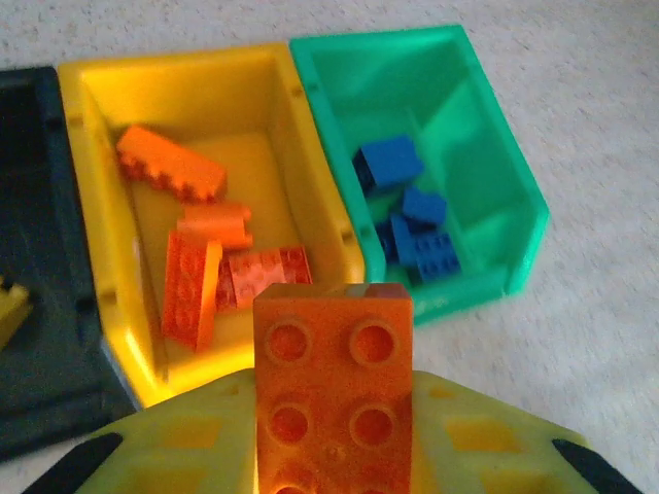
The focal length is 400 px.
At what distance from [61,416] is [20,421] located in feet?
0.053

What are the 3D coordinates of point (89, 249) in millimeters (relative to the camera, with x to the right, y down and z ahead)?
(-107, 1, 177)

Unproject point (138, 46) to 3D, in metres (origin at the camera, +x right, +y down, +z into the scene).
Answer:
(-0.143, -0.150, 0.297)

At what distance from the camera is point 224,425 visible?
6.7 centimetres

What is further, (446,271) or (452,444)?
(446,271)

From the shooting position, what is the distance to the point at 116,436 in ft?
0.205

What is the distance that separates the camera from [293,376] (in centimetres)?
7.8

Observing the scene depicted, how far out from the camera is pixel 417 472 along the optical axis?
6.7 centimetres

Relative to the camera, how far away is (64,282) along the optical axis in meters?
0.240

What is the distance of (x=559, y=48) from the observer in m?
0.393

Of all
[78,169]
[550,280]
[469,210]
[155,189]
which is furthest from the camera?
[550,280]

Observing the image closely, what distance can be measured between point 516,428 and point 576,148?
37.2cm

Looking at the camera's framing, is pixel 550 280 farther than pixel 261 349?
Yes

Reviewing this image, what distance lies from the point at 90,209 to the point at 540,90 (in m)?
0.382

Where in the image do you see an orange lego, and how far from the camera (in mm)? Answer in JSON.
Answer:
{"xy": [331, 395], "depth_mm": 78}

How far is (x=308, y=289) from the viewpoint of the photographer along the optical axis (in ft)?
0.283

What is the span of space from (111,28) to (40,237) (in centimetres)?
16.7

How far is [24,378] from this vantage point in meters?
0.222
